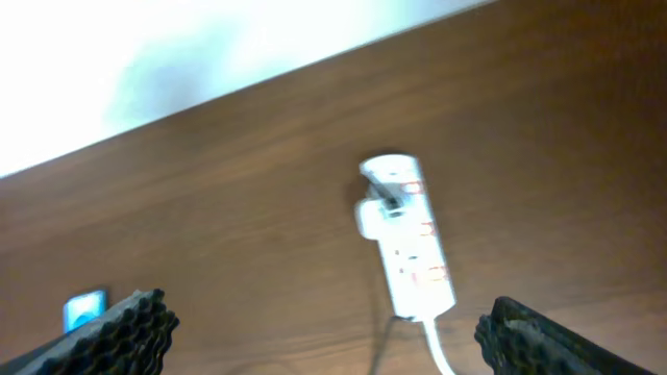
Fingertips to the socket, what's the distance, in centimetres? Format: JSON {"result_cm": 33.8}
